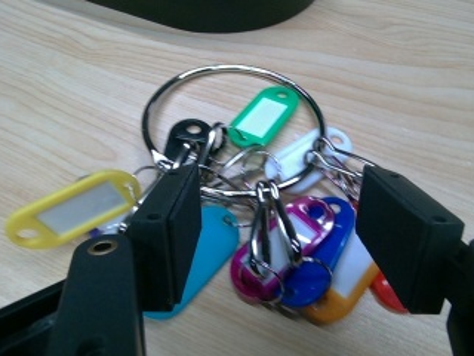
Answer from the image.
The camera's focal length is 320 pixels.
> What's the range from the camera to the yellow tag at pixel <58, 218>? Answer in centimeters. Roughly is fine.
approx. 11 cm
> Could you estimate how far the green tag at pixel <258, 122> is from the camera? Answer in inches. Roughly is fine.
approx. 6 in
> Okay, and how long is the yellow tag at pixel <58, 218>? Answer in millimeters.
approx. 47 mm
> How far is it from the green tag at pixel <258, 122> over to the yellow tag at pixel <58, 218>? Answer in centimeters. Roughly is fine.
approx. 9 cm
